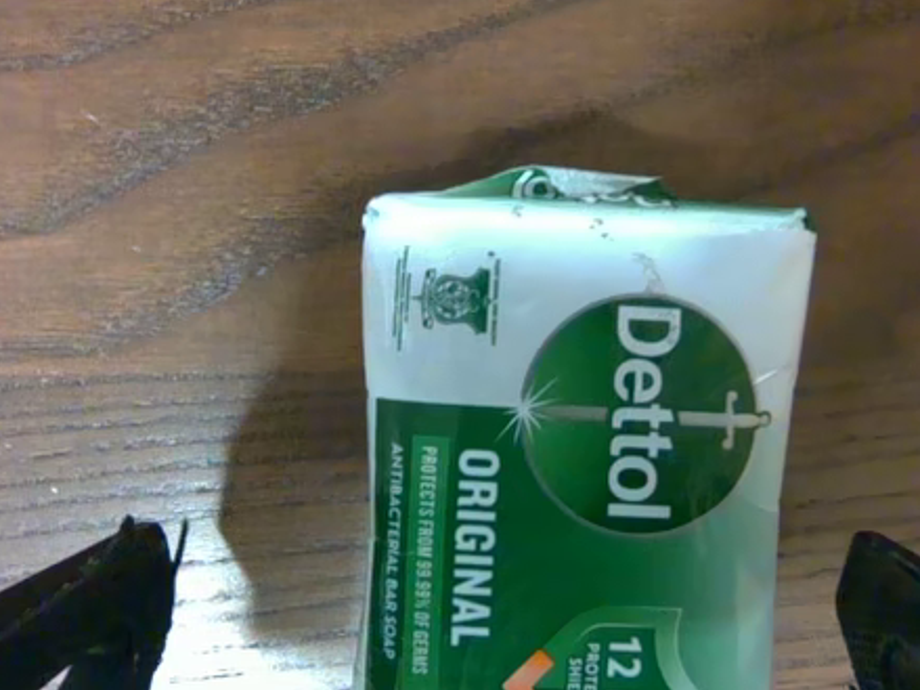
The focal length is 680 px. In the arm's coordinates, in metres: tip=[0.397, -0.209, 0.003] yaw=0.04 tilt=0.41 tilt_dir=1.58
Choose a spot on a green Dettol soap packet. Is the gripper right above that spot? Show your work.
Green Dettol soap packet: pixel (585, 443)
Where the gripper would land: (501, 584)
Offset right in the picture ~ 0.009 m
Offset up in the picture ~ 0.023 m
Picture right, in the arm's axes = (cos(yaw), sin(yaw)) = (cos(0.04), sin(0.04)) = (0.999, 0.040)
Picture up, in the arm's axes = (-sin(yaw), cos(yaw)) = (-0.040, 0.999)
Move = offset right * picture right + offset up * picture up = 0.009 * (0.999, 0.040) + 0.023 * (-0.040, 0.999) = (0.008, 0.023) m
Goal = tip + move = (0.397, -0.209) + (0.008, 0.023) = (0.405, -0.186) m
Length of the move = sqrt(0.008**2 + 0.023**2) = 0.024 m
Lined up (within 0.02 m)? 0.024 >= 0.02, so no
